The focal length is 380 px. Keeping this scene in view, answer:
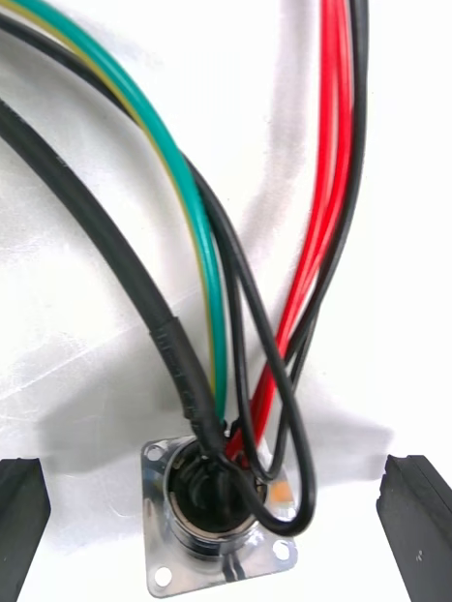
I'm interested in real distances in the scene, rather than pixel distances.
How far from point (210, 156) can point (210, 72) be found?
0.050 ft

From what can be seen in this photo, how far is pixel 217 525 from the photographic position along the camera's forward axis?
8.5 centimetres

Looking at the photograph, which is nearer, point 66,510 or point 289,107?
point 289,107

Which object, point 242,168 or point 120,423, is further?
point 120,423

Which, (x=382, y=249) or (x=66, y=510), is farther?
(x=66, y=510)

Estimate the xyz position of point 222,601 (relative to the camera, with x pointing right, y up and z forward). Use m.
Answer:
(-0.001, -0.101, 0.126)

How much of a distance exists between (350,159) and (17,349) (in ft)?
0.284

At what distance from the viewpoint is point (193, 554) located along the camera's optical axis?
3.53 inches

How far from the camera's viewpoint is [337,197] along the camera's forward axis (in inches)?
2.98

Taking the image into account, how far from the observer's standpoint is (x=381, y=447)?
104 millimetres

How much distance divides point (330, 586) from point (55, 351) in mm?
117

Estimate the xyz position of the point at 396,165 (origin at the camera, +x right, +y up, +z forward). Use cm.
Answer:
(3.5, 2.8, 7.8)

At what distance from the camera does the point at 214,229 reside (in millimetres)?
75

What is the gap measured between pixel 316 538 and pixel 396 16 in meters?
0.134

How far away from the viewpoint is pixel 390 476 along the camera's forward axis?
3.91 inches

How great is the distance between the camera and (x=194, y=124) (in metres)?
0.075

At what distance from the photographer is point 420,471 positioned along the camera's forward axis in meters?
0.093
